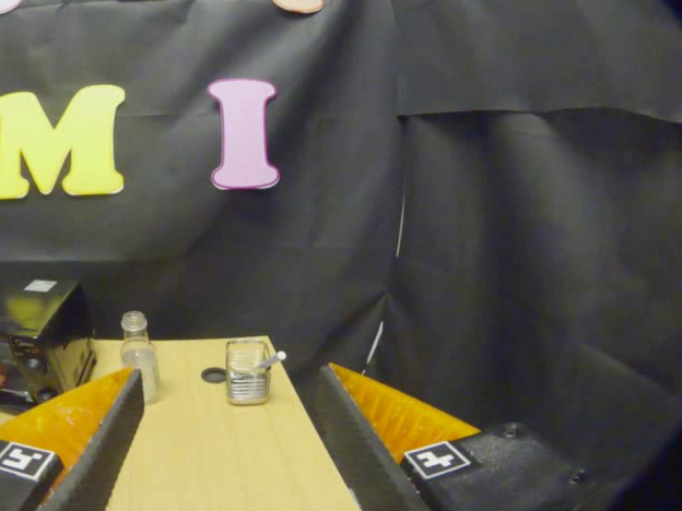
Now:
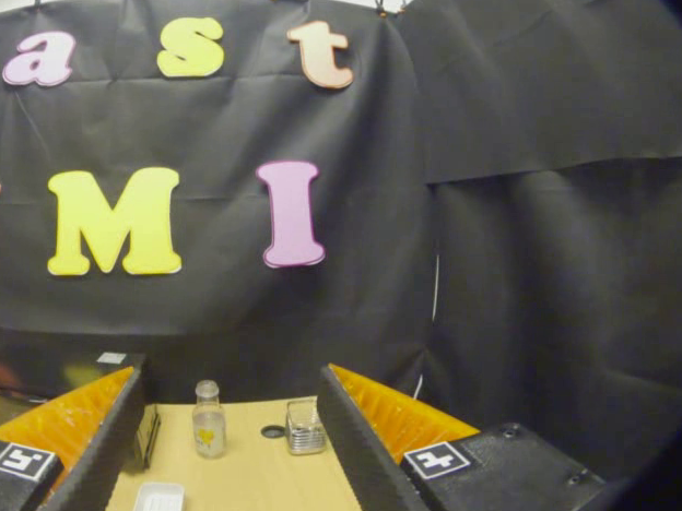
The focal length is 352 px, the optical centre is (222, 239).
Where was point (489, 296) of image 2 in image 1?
[458, 240]
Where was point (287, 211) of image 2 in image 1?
[240, 130]
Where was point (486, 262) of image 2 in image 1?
[457, 203]
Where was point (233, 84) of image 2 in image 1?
[191, 5]
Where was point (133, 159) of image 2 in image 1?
[79, 78]
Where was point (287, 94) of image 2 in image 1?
[249, 15]
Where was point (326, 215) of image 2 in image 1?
[283, 137]
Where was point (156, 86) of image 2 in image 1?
[109, 8]
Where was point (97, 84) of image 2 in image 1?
[48, 9]
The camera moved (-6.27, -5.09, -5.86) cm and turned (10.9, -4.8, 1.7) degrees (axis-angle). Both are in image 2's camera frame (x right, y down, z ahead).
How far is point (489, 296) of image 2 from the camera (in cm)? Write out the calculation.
In image 1: (458, 240)
Lens distortion: too large to triangulate
Estimated depth ~ 66.6 cm
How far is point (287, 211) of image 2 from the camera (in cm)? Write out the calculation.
In image 1: (240, 130)
Lens distortion: too large to triangulate
Estimated depth ~ 88.4 cm
